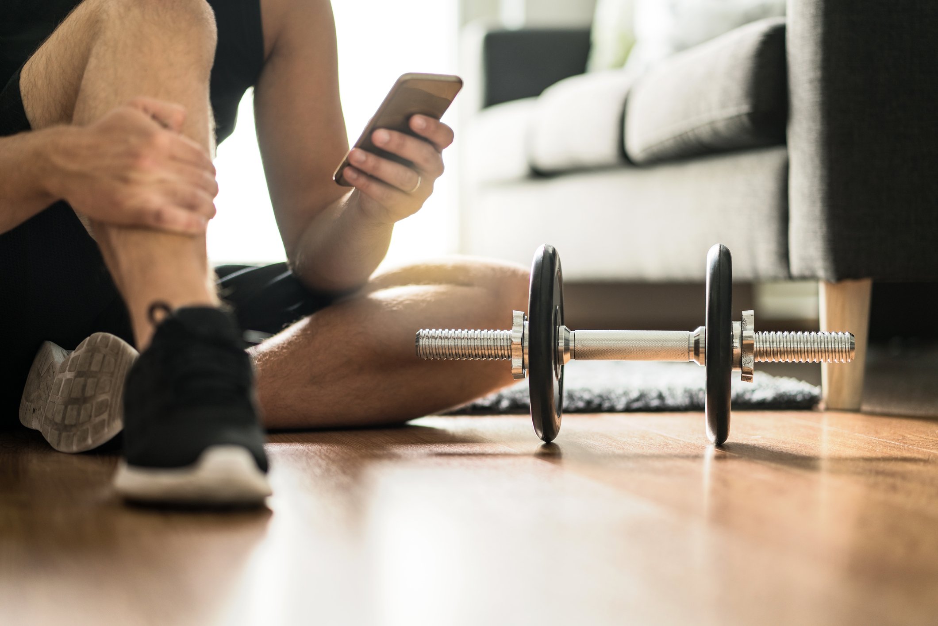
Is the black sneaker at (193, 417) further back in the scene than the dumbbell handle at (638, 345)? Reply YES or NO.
NO.

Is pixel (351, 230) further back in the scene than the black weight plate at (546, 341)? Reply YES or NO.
YES.

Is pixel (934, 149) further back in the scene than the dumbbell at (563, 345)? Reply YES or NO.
YES.

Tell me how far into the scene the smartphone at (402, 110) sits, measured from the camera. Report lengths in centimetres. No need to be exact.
119 centimetres.

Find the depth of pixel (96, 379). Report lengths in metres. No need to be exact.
1.11 metres.

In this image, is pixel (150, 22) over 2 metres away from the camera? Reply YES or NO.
NO.

